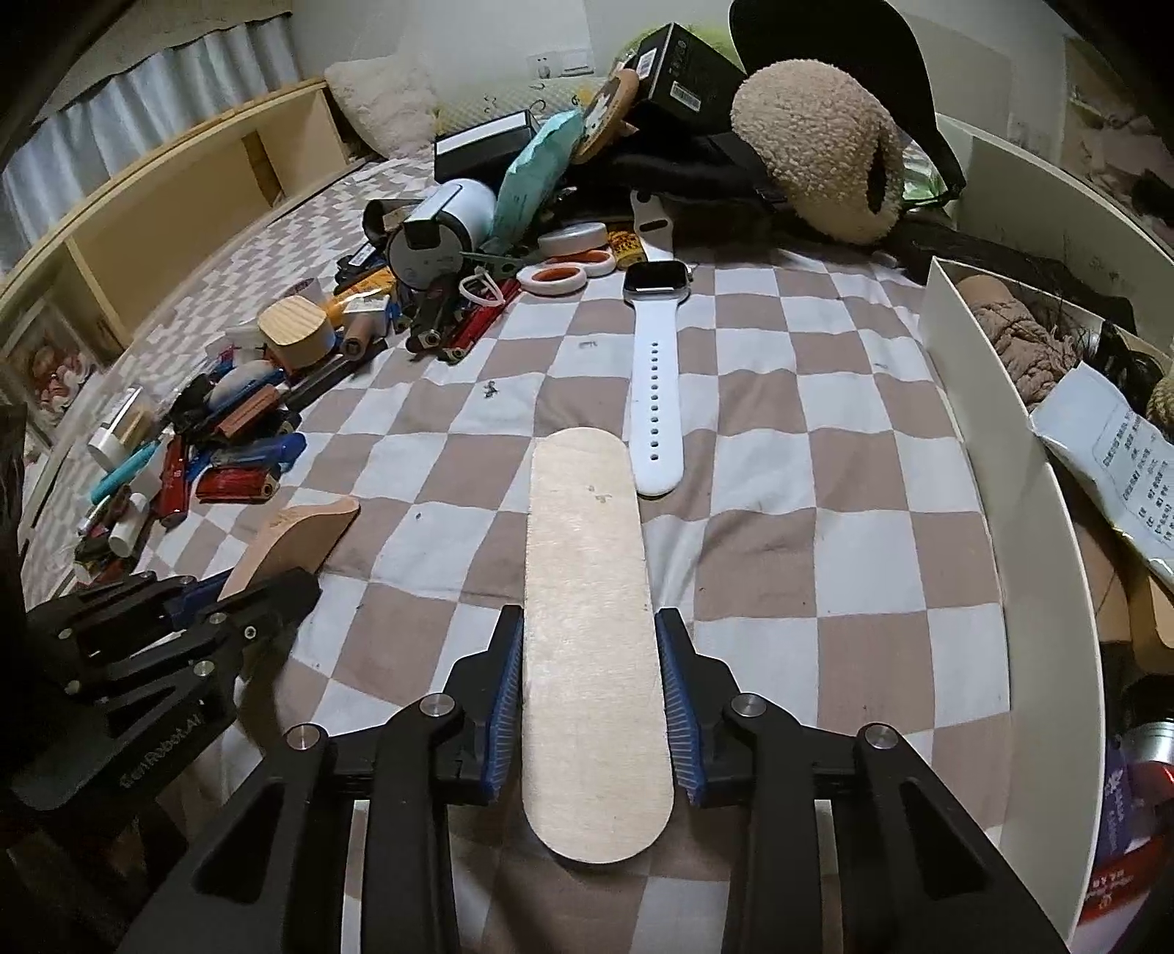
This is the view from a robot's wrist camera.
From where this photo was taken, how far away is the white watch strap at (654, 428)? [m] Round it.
0.17 metres
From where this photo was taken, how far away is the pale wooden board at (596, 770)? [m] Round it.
0.09 metres
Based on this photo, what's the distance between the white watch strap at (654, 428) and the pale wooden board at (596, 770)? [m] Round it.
0.12 metres
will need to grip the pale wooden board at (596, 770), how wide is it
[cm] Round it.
3 centimetres
